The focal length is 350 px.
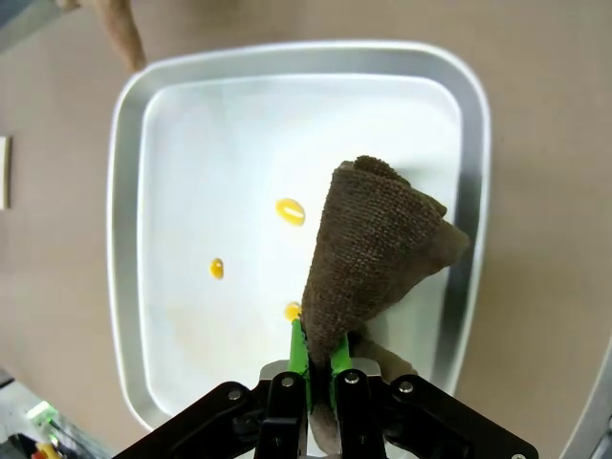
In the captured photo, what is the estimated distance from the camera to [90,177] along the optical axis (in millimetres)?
313

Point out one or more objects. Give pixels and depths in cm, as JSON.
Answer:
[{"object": "brown cloth", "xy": [373, 249], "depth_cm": 10.5}]

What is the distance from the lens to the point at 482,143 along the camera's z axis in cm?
19.8

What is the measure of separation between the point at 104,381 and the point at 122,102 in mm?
313

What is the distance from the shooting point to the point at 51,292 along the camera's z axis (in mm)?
357

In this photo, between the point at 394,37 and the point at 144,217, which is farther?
the point at 144,217

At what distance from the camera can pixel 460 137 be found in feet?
0.705

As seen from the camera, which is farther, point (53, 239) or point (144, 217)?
point (53, 239)

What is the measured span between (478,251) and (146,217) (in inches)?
10.52

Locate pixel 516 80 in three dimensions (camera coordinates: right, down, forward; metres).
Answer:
(0.149, -0.109, 0.199)

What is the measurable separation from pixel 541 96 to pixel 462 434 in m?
0.232

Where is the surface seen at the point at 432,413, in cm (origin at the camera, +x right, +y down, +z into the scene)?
(3.3, 4.7, 7.9)

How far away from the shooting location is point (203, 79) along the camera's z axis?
0.859ft

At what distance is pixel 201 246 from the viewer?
27.9 cm

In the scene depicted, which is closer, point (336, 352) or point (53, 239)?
point (336, 352)

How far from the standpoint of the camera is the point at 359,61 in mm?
222

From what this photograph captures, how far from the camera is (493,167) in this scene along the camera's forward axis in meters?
0.212

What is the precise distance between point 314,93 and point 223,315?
0.189m
